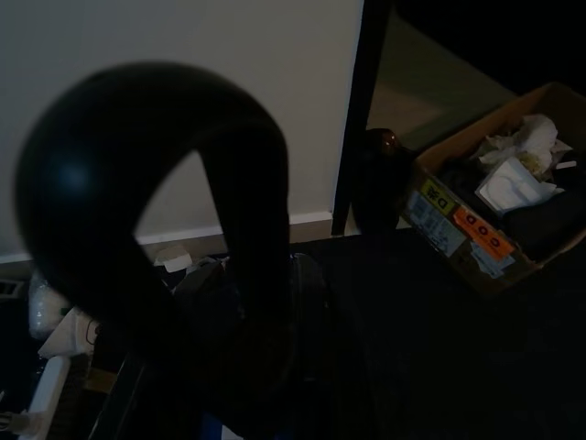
deeper of pixel x=144, y=27 and pixel x=441, y=238: Pixel x=441, y=238
deeper of pixel x=515, y=133 and pixel x=277, y=72: Pixel x=515, y=133
deeper of pixel x=62, y=326 and pixel x=507, y=139: Pixel x=507, y=139
pixel x=339, y=163 depth value: 25.5 inches
